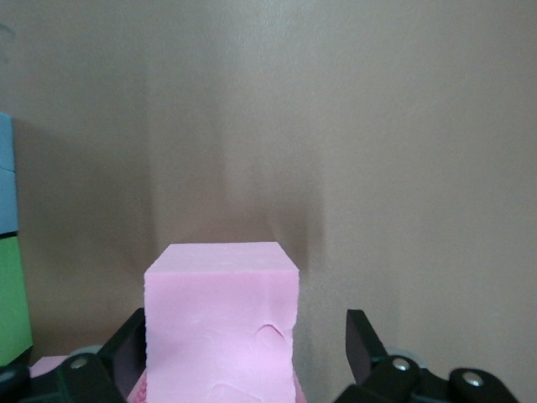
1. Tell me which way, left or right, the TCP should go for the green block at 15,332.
left
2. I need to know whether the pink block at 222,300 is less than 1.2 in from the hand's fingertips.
no
